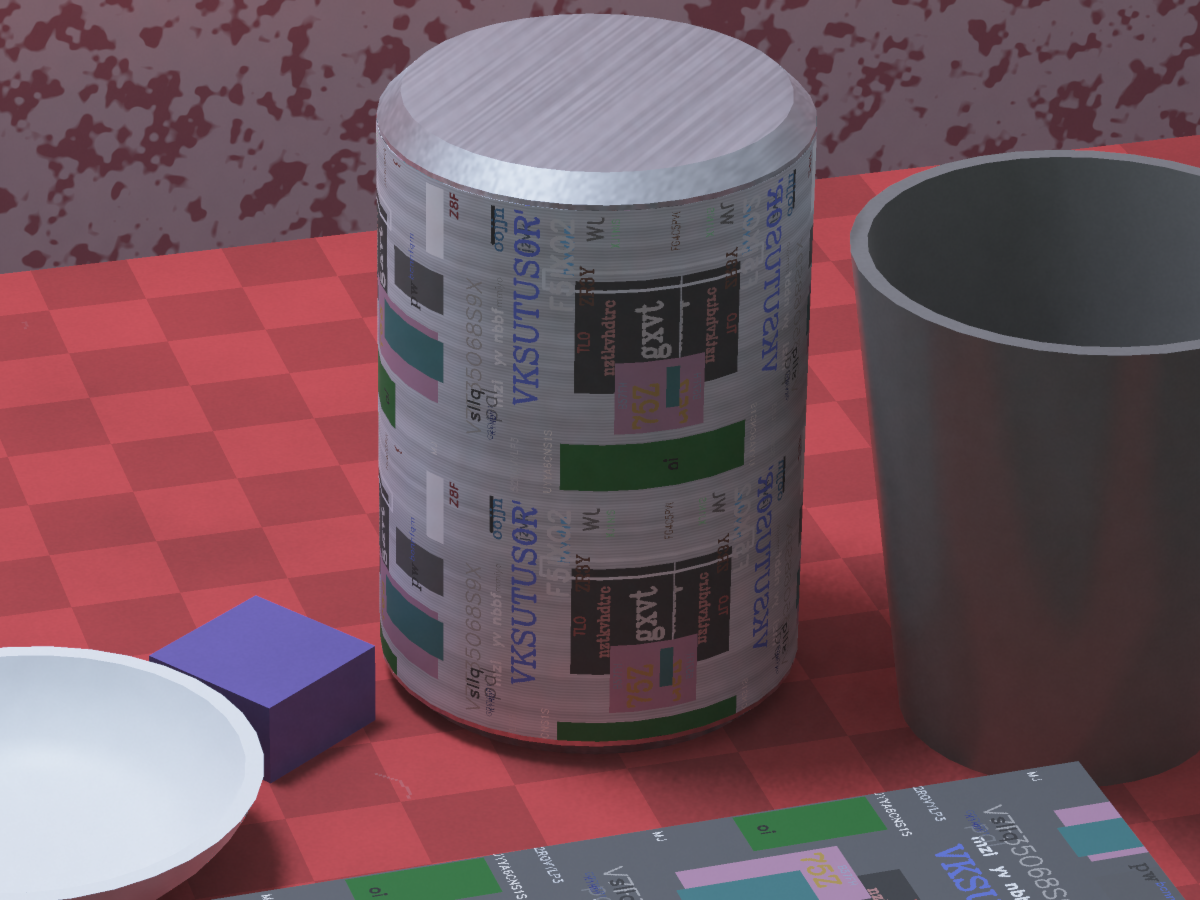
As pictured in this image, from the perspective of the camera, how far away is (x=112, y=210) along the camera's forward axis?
1.115 m

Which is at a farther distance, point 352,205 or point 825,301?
point 352,205

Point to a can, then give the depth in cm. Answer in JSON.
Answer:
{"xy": [592, 378], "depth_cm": 81.9}

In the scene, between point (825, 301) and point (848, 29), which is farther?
point (848, 29)

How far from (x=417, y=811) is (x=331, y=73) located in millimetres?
312

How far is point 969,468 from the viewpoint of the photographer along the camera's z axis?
81.9 cm

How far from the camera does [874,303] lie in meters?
0.821

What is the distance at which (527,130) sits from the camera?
0.820m

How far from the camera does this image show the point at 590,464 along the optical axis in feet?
2.711

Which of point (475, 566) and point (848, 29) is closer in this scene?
point (475, 566)

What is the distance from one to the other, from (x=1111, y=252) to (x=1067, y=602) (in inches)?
2.95

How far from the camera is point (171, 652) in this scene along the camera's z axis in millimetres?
857

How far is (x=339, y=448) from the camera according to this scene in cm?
95.6

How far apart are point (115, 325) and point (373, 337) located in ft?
0.171

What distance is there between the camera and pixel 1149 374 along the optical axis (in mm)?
801

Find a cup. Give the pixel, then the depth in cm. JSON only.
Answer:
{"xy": [1039, 455], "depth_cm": 81.1}

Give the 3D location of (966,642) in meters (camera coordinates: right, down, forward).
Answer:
(0.062, 0.032, 0.840)

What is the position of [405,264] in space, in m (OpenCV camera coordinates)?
(-0.032, -0.031, 0.829)

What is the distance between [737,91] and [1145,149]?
0.874ft
